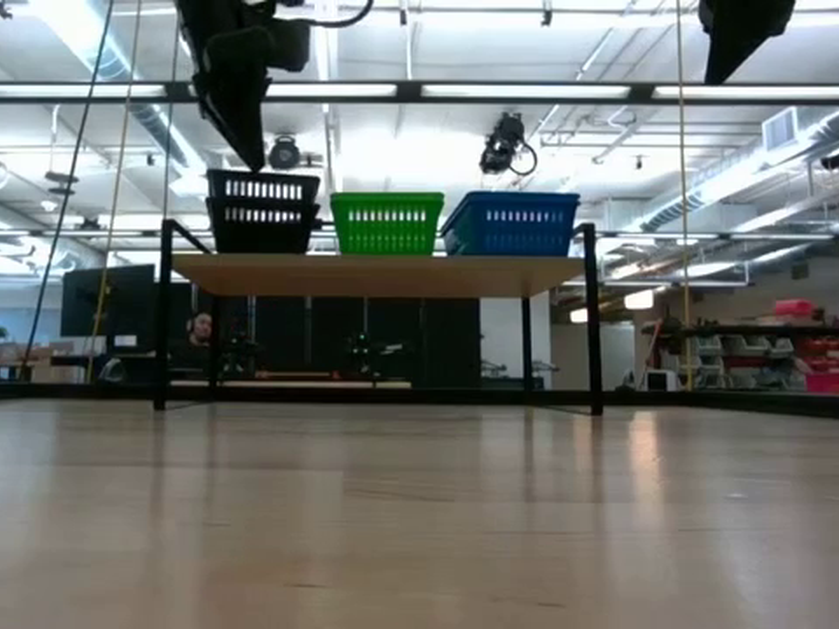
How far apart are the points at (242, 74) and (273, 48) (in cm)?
5.2
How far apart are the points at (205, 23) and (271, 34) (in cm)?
8.6
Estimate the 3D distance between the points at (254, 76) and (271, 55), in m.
0.05
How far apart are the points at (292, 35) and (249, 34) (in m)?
0.09
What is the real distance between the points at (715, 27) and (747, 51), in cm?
6.6
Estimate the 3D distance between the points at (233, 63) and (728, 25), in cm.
34.0
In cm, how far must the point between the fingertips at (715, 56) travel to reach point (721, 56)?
3.0
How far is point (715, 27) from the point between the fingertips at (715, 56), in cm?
3.0
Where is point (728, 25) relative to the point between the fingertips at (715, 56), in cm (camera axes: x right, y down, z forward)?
-1.1, -0.7, -2.8
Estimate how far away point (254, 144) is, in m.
0.53
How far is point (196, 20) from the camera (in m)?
0.51
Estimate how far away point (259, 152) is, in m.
0.54
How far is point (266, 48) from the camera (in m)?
0.46
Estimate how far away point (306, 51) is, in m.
0.53
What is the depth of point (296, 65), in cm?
56.7
